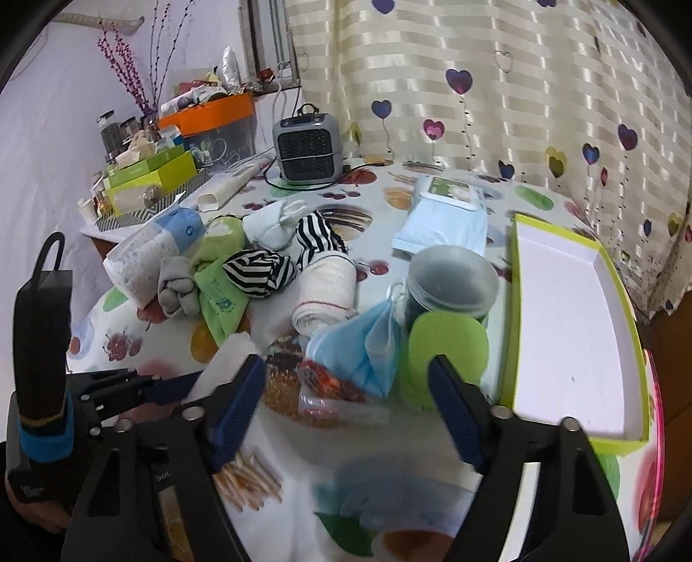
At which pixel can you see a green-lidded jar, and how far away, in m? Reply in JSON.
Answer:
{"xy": [446, 342], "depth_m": 0.138}

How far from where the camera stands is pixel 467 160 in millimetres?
534

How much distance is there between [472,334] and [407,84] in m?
0.566

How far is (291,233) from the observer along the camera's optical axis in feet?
1.044

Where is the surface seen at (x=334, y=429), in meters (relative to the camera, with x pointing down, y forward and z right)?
(0.095, 0.164, -0.007)

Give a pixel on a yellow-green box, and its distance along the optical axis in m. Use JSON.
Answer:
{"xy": [571, 320], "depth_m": 0.198}

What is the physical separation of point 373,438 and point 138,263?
0.304 m

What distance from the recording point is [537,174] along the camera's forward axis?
1.525ft

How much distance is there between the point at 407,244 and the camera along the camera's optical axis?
0.255 metres

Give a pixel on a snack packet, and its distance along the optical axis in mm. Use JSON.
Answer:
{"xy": [325, 389], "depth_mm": 152}

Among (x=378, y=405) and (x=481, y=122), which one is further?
(x=481, y=122)

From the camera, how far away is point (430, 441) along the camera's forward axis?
0.495ft

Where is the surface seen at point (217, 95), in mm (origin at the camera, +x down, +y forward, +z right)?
(-511, 499, -333)

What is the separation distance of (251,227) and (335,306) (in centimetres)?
17.4

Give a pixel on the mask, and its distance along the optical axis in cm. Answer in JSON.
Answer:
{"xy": [359, 346], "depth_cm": 16.1}

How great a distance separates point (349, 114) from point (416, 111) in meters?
0.165

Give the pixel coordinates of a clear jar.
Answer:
[450,281]

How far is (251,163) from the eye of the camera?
1.898 ft

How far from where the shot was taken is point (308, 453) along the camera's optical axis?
0.152m

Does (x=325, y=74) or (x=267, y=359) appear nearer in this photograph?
(x=267, y=359)

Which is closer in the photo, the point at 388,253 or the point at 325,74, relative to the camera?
the point at 388,253

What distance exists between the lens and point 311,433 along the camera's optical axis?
0.163 meters
